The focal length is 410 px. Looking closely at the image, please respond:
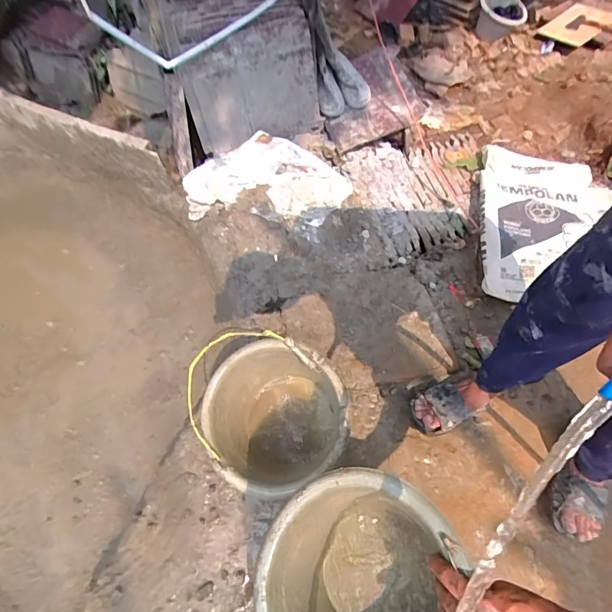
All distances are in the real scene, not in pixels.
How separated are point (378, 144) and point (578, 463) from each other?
3.569 ft

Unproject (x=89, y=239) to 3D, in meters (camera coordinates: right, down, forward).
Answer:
(-0.780, -0.239, 1.470)

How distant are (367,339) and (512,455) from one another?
419mm

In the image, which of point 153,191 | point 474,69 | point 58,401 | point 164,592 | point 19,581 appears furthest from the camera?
point 474,69

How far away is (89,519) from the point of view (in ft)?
3.591

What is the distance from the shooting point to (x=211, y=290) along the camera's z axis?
1.329m

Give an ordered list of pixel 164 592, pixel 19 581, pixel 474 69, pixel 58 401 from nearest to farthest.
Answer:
pixel 164 592 → pixel 19 581 → pixel 58 401 → pixel 474 69

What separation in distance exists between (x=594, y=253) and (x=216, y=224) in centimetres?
95.9

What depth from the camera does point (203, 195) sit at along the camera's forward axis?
126.5cm

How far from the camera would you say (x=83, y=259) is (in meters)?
1.517

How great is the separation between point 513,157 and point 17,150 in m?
1.858

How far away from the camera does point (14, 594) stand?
101.3cm

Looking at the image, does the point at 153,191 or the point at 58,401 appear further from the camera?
the point at 153,191

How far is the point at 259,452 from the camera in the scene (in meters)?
0.880

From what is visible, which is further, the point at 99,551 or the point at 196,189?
the point at 196,189

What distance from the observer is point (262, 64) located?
3.977 feet

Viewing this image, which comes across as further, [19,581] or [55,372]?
[55,372]

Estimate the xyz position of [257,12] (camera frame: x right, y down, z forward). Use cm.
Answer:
(-14.1, -84.4, 116.3)

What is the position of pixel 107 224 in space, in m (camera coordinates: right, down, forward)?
(-0.725, -0.298, 1.487)

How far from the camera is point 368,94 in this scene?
4.559 ft

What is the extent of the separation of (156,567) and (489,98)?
88.93 inches

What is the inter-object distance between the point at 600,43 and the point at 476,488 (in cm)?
235.3

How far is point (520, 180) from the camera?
1391 millimetres
